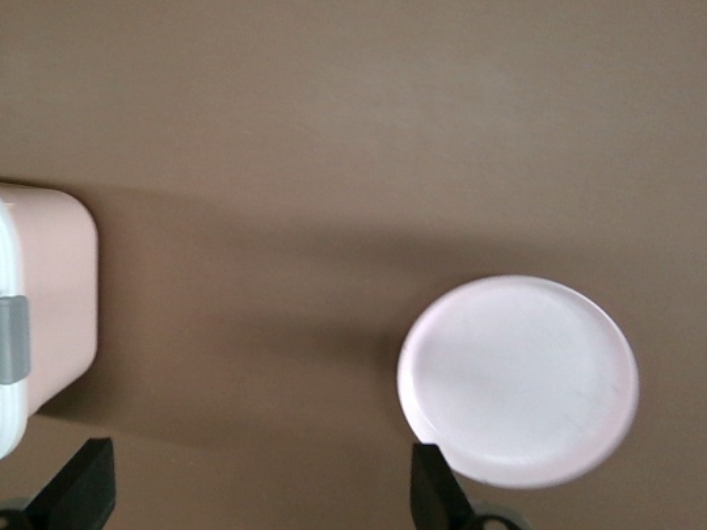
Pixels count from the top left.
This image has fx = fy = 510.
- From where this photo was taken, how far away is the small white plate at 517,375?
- Looking through the camera, the small white plate at 517,375 is about 17.0 in away.
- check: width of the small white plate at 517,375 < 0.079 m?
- No.
